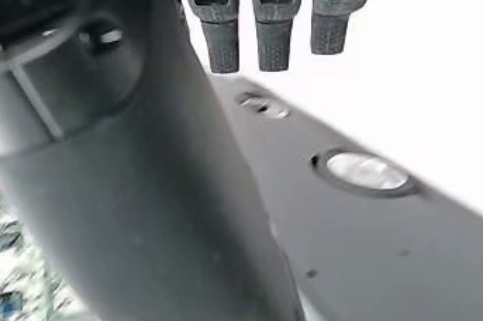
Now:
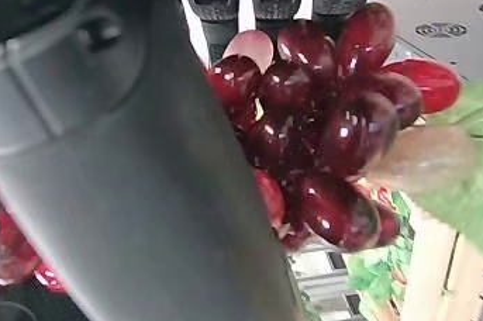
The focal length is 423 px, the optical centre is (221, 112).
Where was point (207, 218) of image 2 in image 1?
on the gripper
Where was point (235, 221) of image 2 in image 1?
on the gripper
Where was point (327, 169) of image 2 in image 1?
out of view
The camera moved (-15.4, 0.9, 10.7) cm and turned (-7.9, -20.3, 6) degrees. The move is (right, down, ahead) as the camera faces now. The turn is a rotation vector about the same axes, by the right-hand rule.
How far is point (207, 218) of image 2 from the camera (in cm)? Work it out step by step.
Same point in image 1: it moves with the camera, so can't triangulate
Depth ~ 6.4 cm
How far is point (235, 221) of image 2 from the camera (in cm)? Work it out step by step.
Same point in image 1: it moves with the camera, so can't triangulate
Depth ~ 6.8 cm
